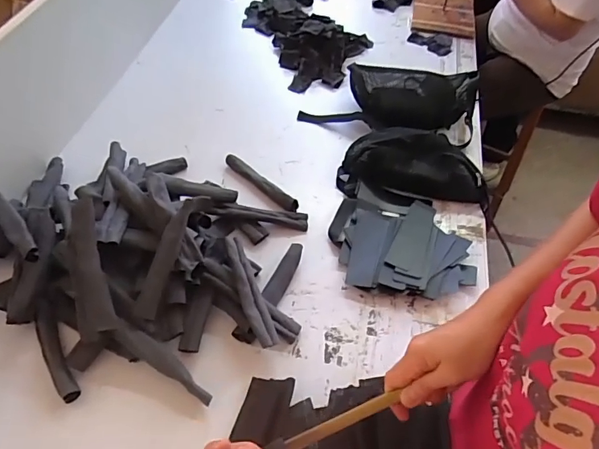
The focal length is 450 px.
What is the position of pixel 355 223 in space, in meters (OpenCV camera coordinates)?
(0.108, -0.002, 0.850)

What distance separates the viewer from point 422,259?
2.563 feet

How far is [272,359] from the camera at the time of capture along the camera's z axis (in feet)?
2.252

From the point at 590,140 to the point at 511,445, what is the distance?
210.5 centimetres

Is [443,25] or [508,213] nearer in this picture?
[443,25]

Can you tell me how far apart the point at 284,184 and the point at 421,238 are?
11.36 inches

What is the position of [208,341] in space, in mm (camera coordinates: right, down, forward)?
(-141, 182, 702)

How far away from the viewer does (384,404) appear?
438 mm

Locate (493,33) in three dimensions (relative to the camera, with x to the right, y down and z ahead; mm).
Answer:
(589, -577, 1337)

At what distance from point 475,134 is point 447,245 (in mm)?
338

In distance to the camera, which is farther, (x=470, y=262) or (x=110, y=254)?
(x=470, y=262)

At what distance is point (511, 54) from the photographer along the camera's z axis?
127.4 centimetres

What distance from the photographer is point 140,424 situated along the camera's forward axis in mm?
624

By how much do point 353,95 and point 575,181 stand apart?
1.292 metres

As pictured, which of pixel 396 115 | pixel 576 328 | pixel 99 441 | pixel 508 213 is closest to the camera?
pixel 576 328

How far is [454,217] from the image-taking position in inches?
34.22

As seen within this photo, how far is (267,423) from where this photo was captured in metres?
0.620

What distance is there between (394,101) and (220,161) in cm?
43.3

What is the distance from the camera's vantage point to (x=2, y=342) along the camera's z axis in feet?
2.267

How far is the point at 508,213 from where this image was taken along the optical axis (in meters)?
1.810

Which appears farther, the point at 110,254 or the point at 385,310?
the point at 385,310

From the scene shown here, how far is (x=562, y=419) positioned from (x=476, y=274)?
21.60 inches

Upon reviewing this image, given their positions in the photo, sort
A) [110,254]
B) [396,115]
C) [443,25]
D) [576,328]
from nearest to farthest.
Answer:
1. [576,328]
2. [110,254]
3. [396,115]
4. [443,25]
